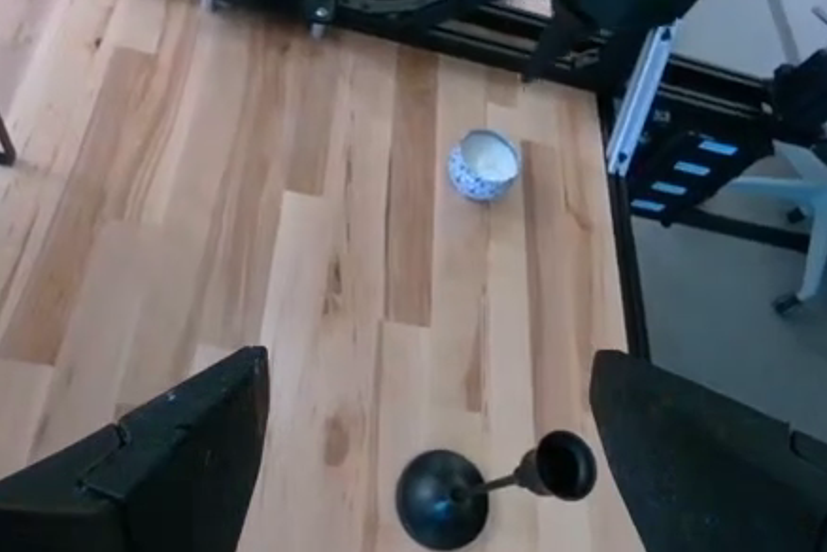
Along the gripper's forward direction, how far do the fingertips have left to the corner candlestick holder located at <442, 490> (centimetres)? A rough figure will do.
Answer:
The corner candlestick holder located at <442, 490> is 25 cm ahead.
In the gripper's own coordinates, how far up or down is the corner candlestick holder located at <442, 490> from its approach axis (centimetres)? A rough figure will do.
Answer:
The up/down move of the end effector in its own frame that lines it up with the corner candlestick holder located at <442, 490> is 23 cm down.
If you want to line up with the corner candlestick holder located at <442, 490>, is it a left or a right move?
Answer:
I'm going with right.
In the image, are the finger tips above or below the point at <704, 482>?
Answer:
The finger tips appear above the point at <704, 482> in the image.
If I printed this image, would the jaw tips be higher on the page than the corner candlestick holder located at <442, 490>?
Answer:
Yes.
